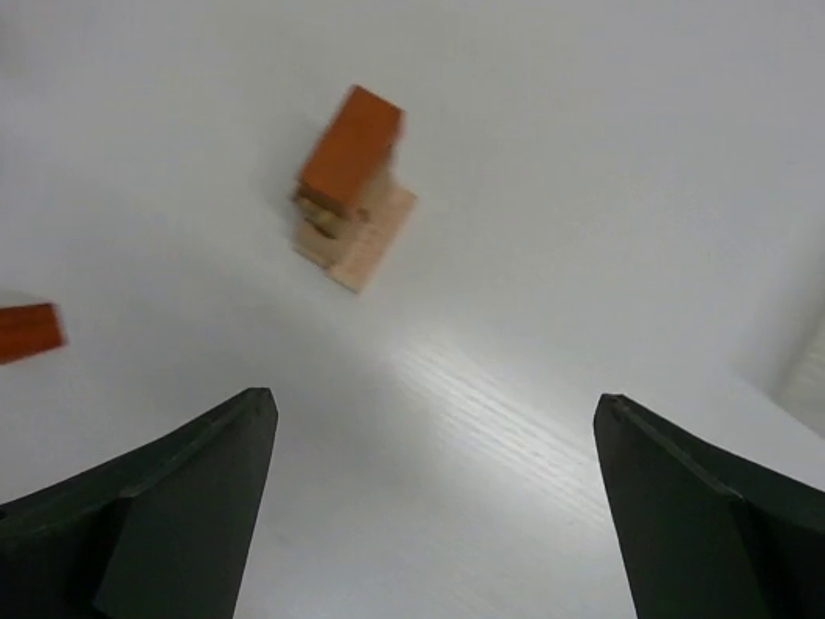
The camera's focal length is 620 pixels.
What forward advance puts the fingertips level with the reddish-brown block at column 3, row 335 in cm? No need to be exact. Leave out the unit.
Answer: 15
Estimate how far the reddish-brown block at column 3, row 335 sits to the left or right of the gripper tips. Give it in cm. No need to be exact. Leave out the unit. Count right as positive.
Answer: -26
